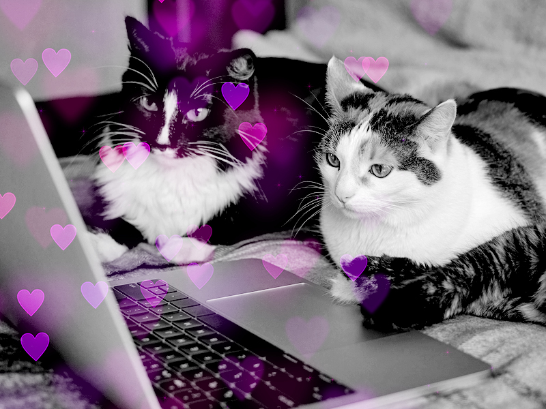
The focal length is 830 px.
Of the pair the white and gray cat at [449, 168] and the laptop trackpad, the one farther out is the white and gray cat.
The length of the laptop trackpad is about 136 mm.
